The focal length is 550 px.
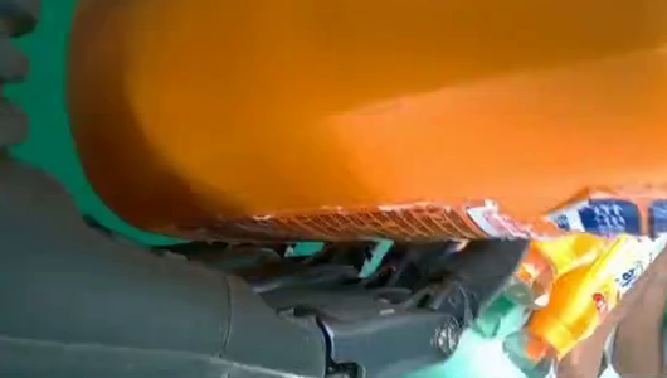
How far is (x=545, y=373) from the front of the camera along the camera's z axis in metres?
0.530

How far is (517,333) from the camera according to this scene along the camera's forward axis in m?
0.562

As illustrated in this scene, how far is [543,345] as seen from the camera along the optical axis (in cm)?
53.2

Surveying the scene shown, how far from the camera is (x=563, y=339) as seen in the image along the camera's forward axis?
525 millimetres

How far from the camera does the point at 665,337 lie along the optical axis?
0.793 m

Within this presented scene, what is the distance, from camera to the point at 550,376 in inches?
20.79
